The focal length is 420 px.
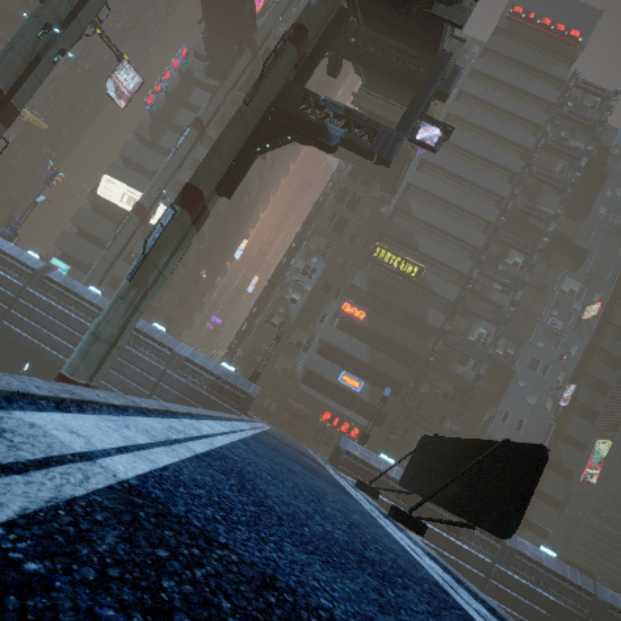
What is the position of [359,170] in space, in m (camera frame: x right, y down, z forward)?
(4.61, -13.88, 43.79)

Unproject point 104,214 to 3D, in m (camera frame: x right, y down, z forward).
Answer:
(-22.27, -10.20, 44.02)

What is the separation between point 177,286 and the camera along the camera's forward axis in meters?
45.6

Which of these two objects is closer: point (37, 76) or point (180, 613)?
point (180, 613)

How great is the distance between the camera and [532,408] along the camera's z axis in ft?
135

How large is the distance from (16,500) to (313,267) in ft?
135

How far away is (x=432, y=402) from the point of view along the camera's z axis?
139 ft

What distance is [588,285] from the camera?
44979 millimetres

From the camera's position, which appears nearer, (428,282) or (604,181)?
(428,282)

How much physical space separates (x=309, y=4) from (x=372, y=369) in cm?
2724

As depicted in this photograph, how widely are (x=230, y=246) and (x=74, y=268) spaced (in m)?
20.2

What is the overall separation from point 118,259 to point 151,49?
165 feet

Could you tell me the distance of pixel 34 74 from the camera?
19628mm

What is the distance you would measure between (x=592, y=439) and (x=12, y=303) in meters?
51.7

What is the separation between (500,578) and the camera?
25.6 m

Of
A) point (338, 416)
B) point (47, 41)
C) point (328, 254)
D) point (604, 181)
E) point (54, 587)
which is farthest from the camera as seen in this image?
point (604, 181)

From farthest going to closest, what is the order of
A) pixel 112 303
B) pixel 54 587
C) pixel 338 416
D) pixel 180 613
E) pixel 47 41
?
1. pixel 338 416
2. pixel 47 41
3. pixel 112 303
4. pixel 180 613
5. pixel 54 587

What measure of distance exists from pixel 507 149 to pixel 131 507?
51094mm

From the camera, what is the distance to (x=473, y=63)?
51321mm

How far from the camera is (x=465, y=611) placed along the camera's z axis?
367 cm

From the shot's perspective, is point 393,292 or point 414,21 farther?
point 393,292

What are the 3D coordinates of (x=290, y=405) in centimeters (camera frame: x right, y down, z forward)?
(-203, 920, 3988)

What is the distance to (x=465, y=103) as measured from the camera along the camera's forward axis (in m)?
46.6
